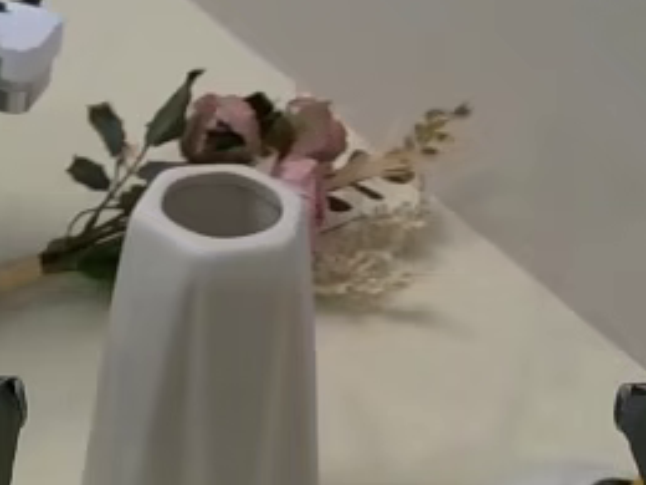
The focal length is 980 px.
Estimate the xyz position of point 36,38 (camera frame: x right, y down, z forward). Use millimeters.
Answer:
(-102, -72, 345)

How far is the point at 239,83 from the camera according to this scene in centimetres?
63.5

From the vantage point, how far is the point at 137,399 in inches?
9.69

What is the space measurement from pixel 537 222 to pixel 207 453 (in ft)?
1.11

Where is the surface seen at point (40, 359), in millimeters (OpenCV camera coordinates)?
(-117, 48, 396)

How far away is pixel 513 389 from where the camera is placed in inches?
16.91

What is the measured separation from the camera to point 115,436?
0.848 ft

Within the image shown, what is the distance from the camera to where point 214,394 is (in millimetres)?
239

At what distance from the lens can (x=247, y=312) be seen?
9.10 inches

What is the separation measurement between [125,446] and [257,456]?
36mm

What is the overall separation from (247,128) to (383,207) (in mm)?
116

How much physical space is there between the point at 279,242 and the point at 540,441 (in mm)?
215

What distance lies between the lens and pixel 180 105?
1.431ft

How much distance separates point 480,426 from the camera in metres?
0.41

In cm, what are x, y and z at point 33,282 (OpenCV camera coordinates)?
(-13.1, 1.8, 43.5)

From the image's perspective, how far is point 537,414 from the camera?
1.370 feet

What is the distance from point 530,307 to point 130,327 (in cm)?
27.9

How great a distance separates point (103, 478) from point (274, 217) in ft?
0.30
